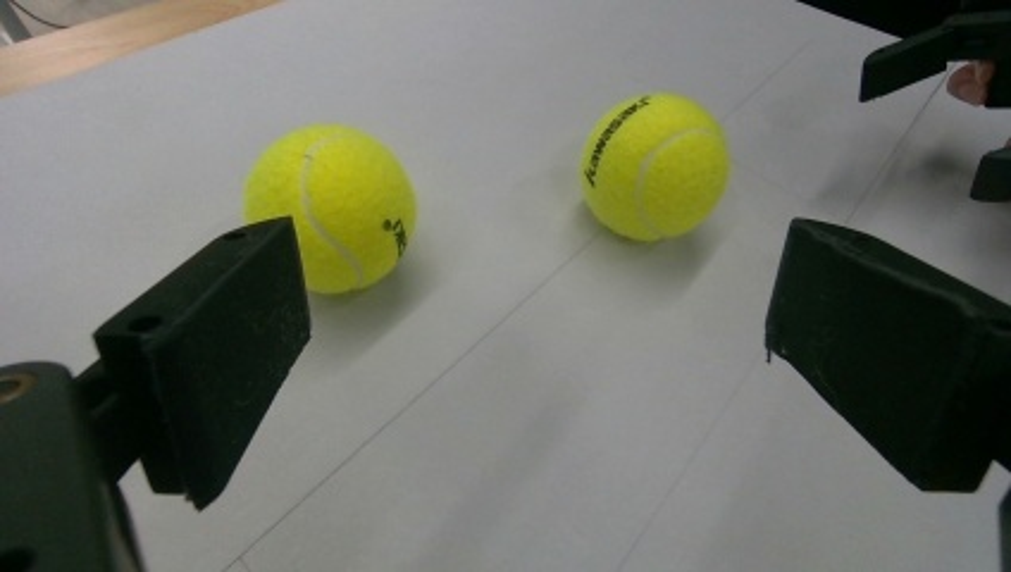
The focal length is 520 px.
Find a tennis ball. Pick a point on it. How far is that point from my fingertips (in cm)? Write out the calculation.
Where the fingertips would meet: at (527, 263), depth ≈ 10.8 cm
Tennis ball: at (327, 177), depth ≈ 18.1 cm
Forward = object depth - fingertip depth = 18.1 - 10.8 = 7.3 cm
Right of the fingertips ≈ -6.7 cm
Down from the fingertips ≈ -3.4 cm
Distance = sqrt(forward^2 + right^2 + down^2) = sqrt(7.3^2 + (-6.7)^2 + (-3.4)^2) = 10.5 cm
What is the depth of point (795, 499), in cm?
18.9
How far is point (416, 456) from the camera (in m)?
0.185
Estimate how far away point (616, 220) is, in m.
0.234
